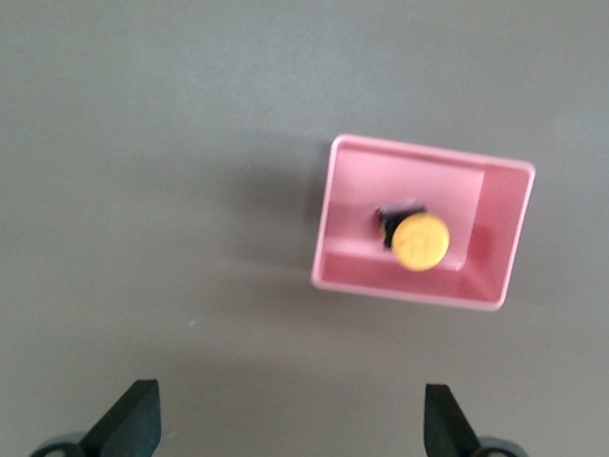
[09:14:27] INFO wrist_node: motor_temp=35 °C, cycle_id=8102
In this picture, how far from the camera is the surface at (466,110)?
Roughly 37 cm from the viewpoint.
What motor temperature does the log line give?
35 °C
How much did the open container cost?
The photo doesn't show what it cost, so I can't tell.
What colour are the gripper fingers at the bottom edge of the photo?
Black
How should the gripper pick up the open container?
Grip it gently by one wall and keep it level so that nothing inside tips out.
